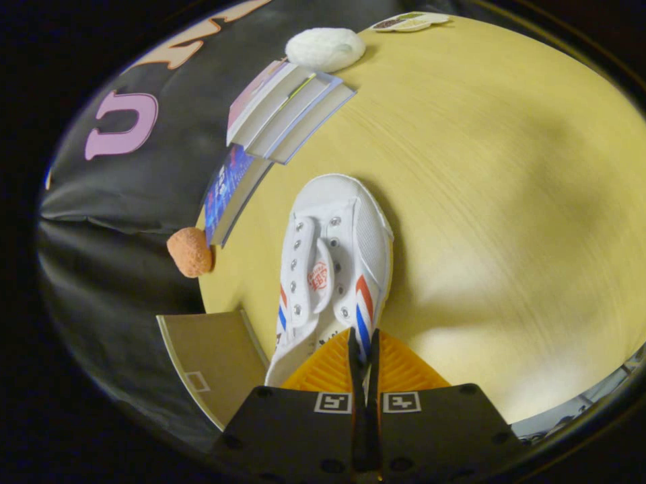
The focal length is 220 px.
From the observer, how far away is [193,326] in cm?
28.5

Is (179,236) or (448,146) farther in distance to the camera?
(179,236)

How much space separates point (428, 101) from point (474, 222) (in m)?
0.160

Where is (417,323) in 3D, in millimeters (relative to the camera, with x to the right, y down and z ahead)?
(77, 78, 161)

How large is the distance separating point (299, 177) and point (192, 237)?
0.386 metres

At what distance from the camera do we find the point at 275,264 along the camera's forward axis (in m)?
0.312

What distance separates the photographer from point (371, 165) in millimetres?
212

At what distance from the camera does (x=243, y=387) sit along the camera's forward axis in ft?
0.832

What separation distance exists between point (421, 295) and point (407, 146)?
0.160 metres

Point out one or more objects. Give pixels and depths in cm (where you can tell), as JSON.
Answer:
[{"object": "orange sponge-like ball", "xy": [189, 252], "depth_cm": 47.9}, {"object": "yellow wooden table", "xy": [503, 202], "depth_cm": 12.1}, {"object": "flat card", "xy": [410, 23]}, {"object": "white canvas shoe", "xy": [334, 259]}, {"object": "blue-covered book", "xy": [231, 191], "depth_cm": 37.6}]

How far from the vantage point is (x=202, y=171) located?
669 mm

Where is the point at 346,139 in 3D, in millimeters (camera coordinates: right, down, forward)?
(22, -143, 241)

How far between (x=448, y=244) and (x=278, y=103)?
11.07 inches

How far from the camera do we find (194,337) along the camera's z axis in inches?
10.70

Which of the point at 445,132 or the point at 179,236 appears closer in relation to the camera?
the point at 445,132

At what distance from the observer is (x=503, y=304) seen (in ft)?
0.371

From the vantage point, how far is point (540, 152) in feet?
0.311

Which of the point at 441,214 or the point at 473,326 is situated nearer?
the point at 473,326
